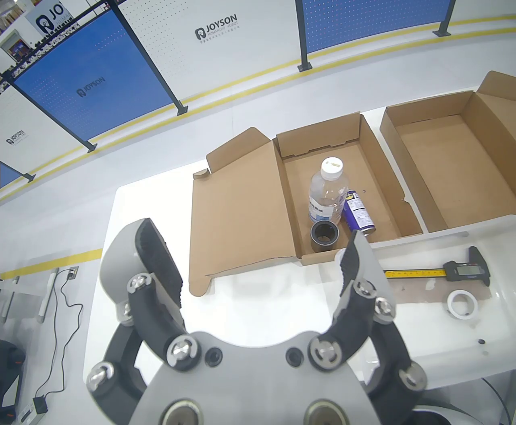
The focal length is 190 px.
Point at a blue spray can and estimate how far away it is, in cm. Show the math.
Pixel: (358, 215)
Edge pixels: (345, 219), (365, 208)
Size in the image = sqrt((365 - 345)^2 + (219 - 208)^2) = 23 px
Real size ≈ 4.4 cm
Depth = focal length * real size / size in the image = 190 * 4.4 / 23 = 36.3 cm
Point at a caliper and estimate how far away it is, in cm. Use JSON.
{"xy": [439, 272], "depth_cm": 32.6}
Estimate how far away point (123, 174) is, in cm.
212.8
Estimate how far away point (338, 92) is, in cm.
172.9
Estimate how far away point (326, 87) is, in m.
1.80
